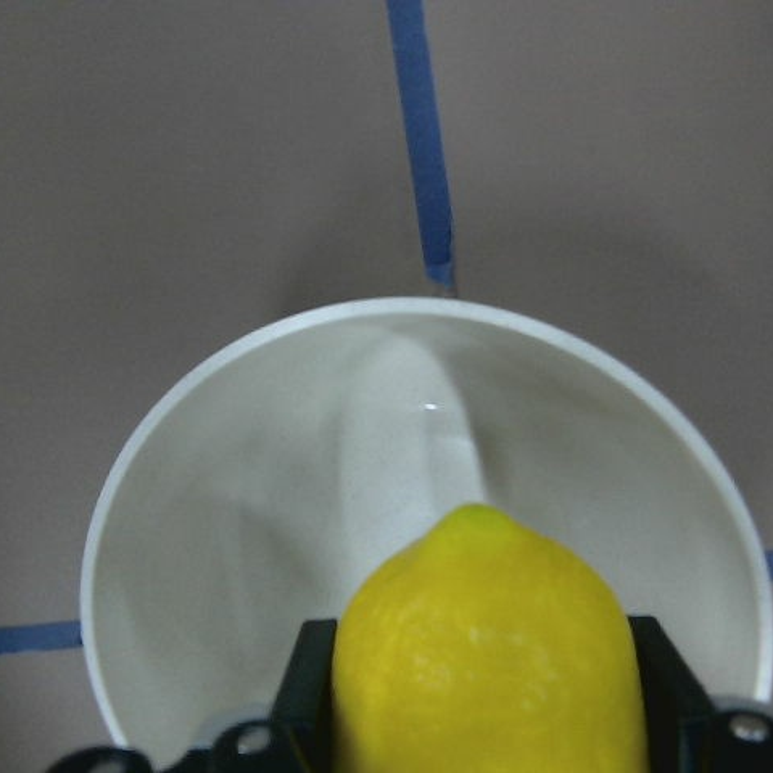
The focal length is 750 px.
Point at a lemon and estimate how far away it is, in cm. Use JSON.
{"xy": [485, 656], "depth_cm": 12.3}
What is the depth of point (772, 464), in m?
0.220
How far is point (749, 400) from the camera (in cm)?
21.7
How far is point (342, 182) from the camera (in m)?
0.220
